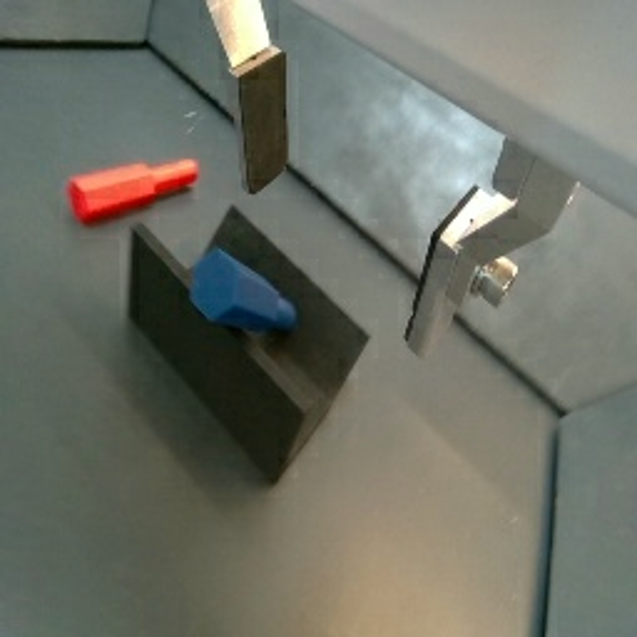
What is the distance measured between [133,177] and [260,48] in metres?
0.18

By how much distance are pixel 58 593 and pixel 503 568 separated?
0.23m

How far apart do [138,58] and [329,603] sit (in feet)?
1.58

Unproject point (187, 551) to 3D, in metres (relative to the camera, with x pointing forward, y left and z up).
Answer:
(0.173, 0.055, -0.077)

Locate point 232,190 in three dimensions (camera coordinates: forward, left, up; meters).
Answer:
(0.361, 0.072, 0.091)

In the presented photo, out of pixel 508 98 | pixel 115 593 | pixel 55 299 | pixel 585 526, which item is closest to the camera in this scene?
pixel 508 98

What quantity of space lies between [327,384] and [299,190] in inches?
8.29

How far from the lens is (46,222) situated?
25.4 centimetres

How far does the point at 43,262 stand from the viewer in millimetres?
235

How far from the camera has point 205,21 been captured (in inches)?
18.31

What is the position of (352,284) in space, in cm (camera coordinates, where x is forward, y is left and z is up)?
(34.4, -3.6, 2.4)

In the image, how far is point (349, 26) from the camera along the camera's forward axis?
81mm

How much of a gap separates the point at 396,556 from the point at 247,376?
10.8 cm

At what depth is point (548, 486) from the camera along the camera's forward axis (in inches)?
11.23

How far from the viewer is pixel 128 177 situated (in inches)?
10.99

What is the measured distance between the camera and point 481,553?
229 millimetres

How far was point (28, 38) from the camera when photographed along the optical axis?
0.37 m

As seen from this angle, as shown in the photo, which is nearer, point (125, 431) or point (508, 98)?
point (508, 98)

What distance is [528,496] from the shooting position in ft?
0.89

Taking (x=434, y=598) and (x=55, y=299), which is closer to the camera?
(x=434, y=598)

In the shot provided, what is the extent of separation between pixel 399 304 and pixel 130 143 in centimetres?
26.4

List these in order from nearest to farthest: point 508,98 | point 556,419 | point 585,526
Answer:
point 508,98 < point 585,526 < point 556,419

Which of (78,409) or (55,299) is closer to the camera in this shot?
(78,409)
